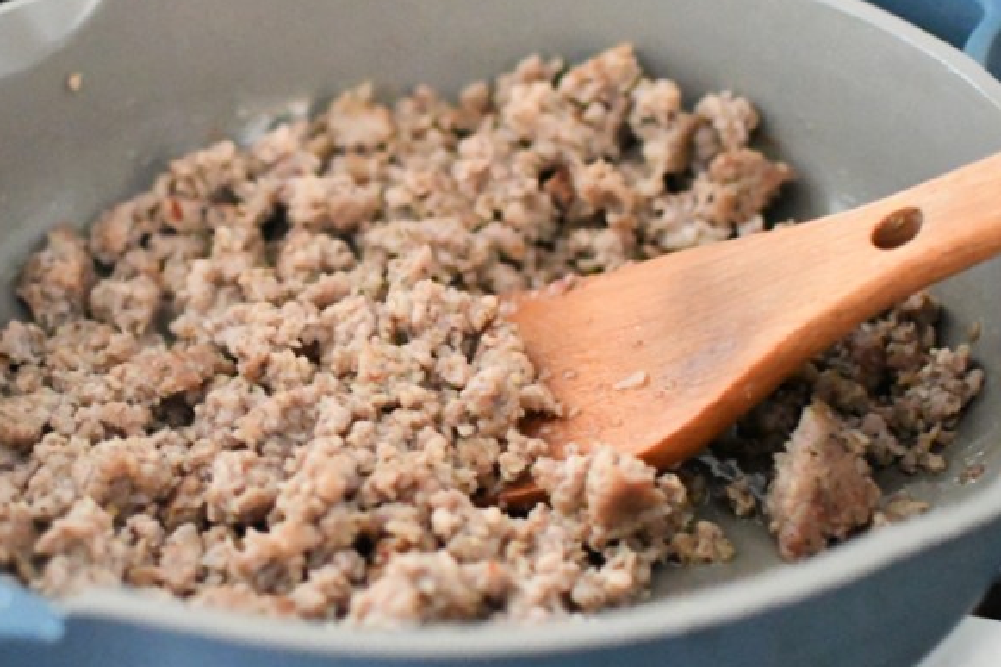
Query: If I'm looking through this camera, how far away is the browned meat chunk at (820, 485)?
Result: 445 mm
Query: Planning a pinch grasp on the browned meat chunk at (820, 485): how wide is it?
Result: 19 mm
